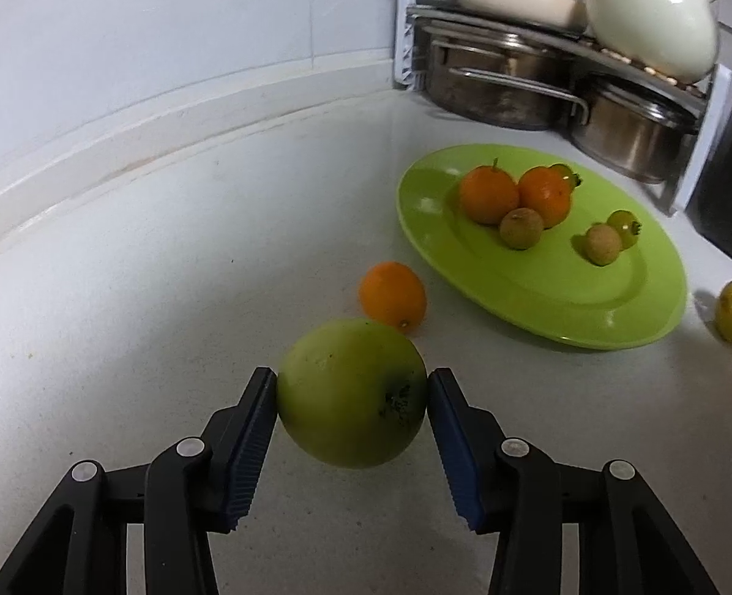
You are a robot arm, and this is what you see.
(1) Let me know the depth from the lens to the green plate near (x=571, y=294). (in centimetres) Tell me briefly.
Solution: 20 centimetres.
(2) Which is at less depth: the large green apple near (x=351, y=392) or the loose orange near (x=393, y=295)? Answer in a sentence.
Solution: The large green apple is nearer.
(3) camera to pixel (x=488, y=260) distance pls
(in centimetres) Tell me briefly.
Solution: Close to 22 centimetres.
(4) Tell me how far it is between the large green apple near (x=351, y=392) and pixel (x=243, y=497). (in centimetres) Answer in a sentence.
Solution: It's about 4 centimetres.
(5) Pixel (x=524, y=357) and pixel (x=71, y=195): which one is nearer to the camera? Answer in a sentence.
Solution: Pixel (x=524, y=357) is the nearer one.
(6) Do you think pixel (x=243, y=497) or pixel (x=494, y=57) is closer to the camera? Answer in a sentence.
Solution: The nearer one is pixel (x=243, y=497).
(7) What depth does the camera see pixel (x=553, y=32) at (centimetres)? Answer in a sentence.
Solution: That's 29 centimetres.
